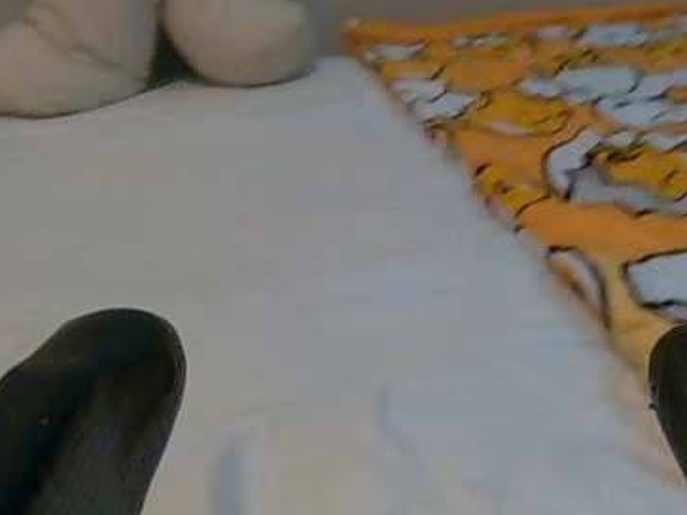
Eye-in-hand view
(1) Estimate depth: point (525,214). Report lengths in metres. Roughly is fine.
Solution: 0.63 m
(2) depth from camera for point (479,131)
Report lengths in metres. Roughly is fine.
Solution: 0.82 m
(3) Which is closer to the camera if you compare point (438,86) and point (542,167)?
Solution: point (542,167)
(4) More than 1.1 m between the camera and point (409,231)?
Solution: no
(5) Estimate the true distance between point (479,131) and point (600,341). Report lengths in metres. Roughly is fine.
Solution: 0.39 m
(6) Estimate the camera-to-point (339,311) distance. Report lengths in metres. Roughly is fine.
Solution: 0.54 m
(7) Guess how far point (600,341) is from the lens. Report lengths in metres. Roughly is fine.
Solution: 0.48 m
